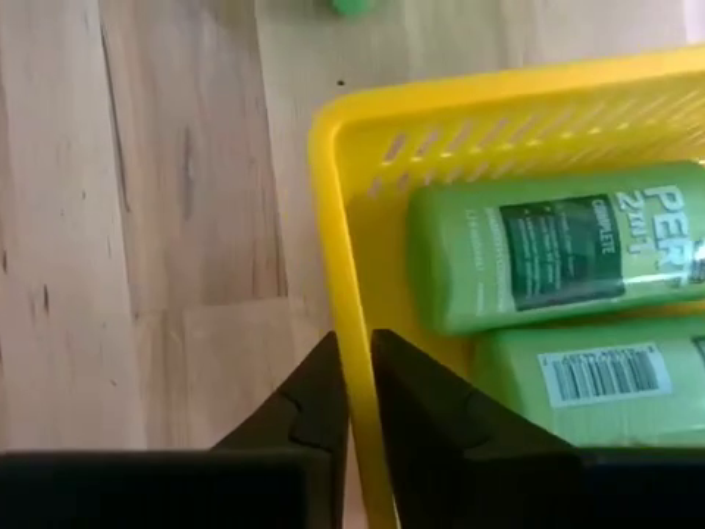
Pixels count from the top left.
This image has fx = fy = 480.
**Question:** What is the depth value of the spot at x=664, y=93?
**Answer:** Approximately 9.6 centimeters.

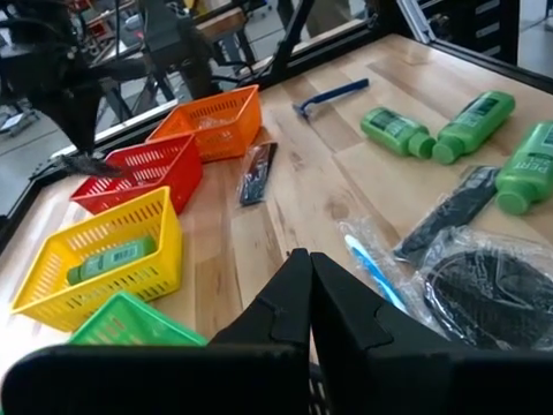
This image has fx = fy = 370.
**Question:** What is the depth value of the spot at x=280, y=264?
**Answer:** Approximately 35.8 centimeters.

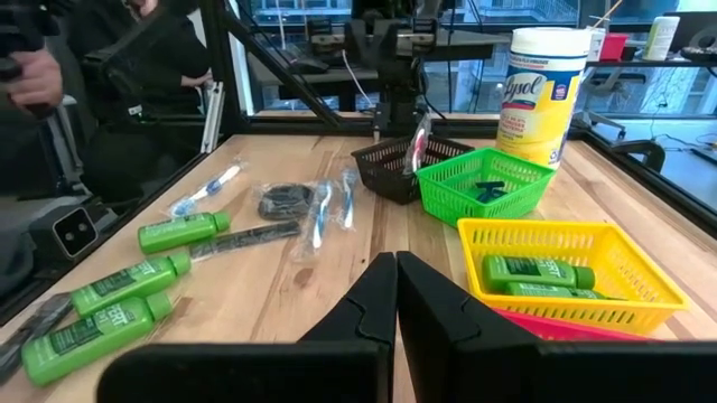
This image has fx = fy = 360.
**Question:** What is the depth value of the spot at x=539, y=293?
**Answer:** Approximately 31.5 centimeters.

